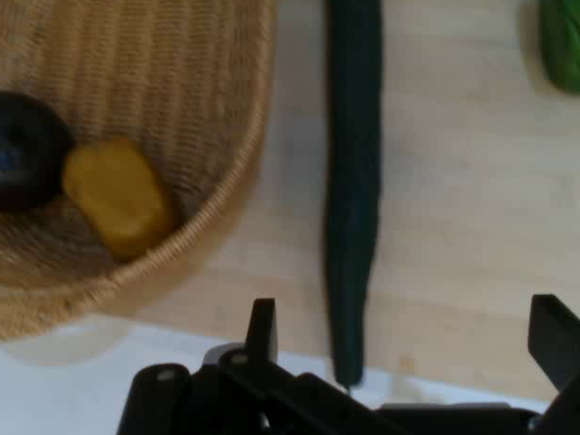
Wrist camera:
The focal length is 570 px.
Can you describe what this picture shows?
A black gripper is over a pale surface with a long dark green vegetable-like item on it, beside a woven basket holding a dark round item and a yellow one.

depth from camera for the point seen at (569, 37)
Give it in inches. Roughly is fine. Digits only.
14

In this picture, how far from the camera is the dark round fruit seen at (21, 150) (inches)? Roughly is fine. Digits only.
14

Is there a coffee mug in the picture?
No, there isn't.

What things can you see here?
A woven basket, a dark round item, a yellow item, a long dark green item, part of another green item, and a black gripper.

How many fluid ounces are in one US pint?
There are 16 US fluid ounces in one US pint.

